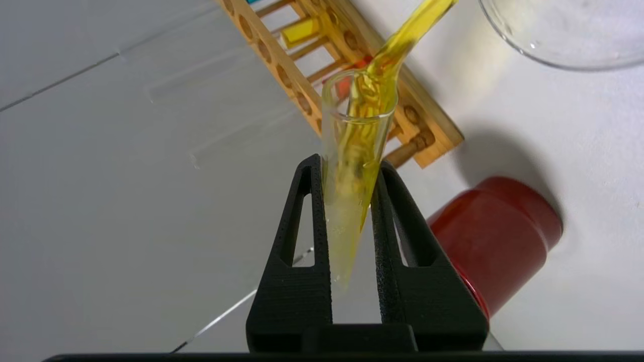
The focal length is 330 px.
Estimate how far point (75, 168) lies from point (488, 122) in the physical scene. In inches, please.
Approximately 19.6 in

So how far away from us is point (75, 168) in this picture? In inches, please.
Approximately 17.3 in

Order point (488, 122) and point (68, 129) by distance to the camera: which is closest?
Point (488, 122)

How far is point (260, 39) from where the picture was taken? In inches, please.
Approximately 10.8 in

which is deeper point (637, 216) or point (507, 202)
Point (507, 202)

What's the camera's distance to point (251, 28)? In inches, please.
Approximately 10.8 in

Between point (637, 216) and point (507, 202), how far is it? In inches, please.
Approximately 2.6 in

